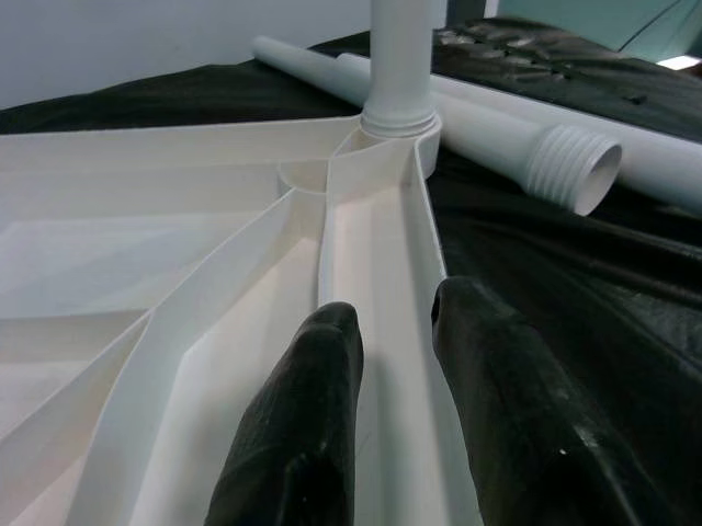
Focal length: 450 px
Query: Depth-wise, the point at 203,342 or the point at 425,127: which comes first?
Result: That's the point at 203,342.
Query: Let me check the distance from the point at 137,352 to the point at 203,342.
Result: Looks like 36 millimetres.
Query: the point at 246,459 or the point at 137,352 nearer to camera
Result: The point at 246,459 is closer.
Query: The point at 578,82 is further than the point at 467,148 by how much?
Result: About 116 millimetres.
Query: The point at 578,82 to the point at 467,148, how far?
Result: It's about 197 millimetres.
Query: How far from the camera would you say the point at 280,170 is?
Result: The depth is 250 millimetres.
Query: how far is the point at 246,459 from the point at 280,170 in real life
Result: The distance is about 210 millimetres.
